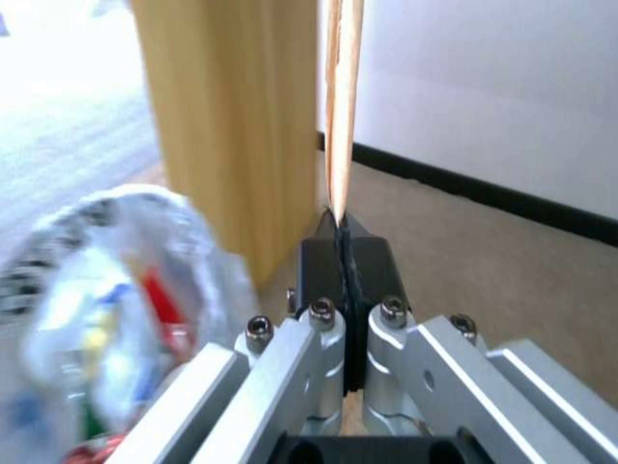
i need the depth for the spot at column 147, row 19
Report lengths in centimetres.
About 37.8 cm.
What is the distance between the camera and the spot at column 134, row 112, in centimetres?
That's 111.1 cm.
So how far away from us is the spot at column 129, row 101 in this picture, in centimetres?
Somewhere near 116.5 cm.
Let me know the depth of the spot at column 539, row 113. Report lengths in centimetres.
66.1 cm, roughly.
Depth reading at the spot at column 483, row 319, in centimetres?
Roughly 61.3 cm.
